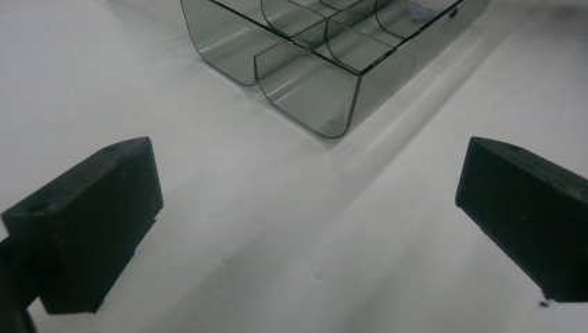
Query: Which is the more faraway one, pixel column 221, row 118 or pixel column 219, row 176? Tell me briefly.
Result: Probably pixel column 221, row 118.
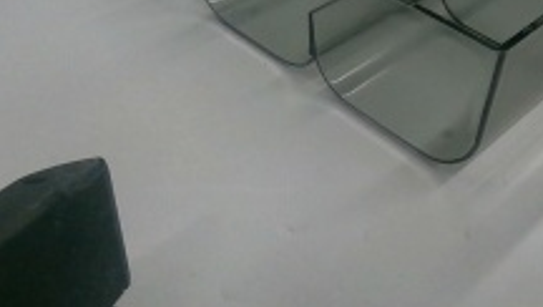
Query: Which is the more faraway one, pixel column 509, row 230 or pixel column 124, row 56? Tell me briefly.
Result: Probably pixel column 124, row 56.
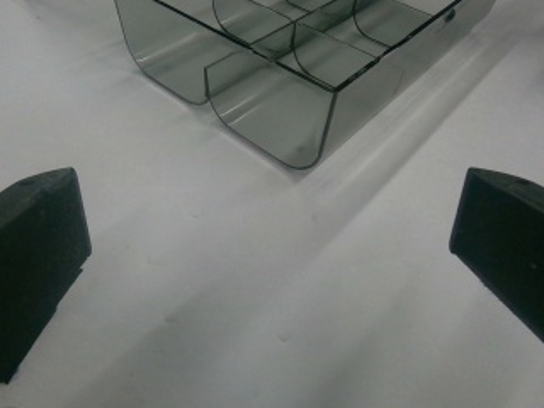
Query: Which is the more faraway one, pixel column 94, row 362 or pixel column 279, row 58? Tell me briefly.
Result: Probably pixel column 279, row 58.
